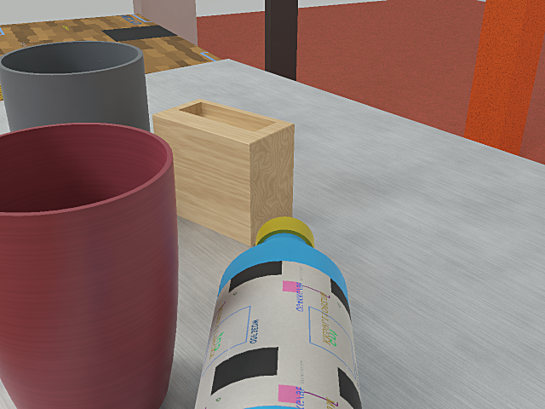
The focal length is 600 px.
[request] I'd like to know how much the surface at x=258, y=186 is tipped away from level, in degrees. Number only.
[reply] 90
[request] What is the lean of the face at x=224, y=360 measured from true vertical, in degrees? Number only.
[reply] 51
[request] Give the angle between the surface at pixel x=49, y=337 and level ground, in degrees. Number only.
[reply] 86
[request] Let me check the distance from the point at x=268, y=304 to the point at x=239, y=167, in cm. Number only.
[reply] 14
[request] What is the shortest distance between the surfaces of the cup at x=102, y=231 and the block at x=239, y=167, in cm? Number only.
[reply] 9
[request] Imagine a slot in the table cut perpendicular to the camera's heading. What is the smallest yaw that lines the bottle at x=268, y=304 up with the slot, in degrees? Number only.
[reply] 88
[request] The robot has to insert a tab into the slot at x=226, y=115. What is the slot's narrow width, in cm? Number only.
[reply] 2
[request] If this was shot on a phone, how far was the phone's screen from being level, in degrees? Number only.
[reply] 62
